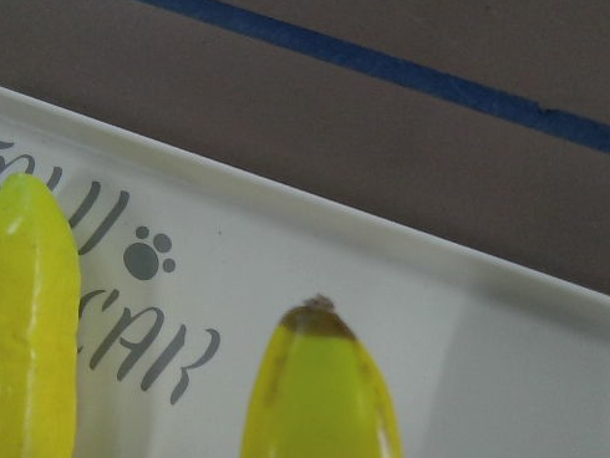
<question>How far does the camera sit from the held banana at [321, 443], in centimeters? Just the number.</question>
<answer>11.5</answer>
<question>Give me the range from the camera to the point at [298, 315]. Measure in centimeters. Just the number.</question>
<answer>13.1</answer>
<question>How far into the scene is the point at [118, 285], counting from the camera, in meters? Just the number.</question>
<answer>0.206</answer>
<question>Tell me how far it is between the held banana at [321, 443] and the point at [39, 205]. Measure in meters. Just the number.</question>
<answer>0.128</answer>
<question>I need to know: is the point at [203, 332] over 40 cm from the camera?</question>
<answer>No.</answer>
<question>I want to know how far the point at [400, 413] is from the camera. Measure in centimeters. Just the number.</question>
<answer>19.2</answer>
